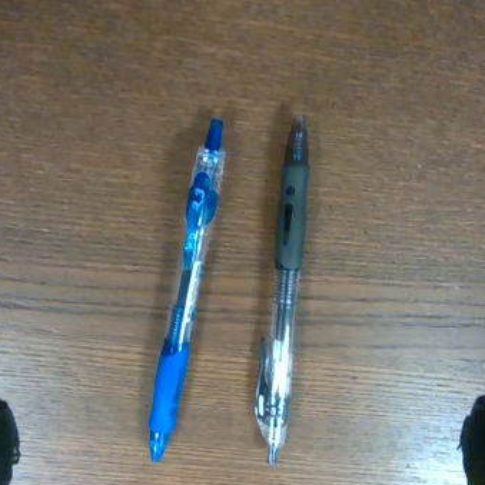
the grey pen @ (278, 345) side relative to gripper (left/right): Right.
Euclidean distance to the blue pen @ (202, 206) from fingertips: 9.4 centimeters.
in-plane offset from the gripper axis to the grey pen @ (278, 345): 1.4 centimeters right, 4.4 centimeters down.
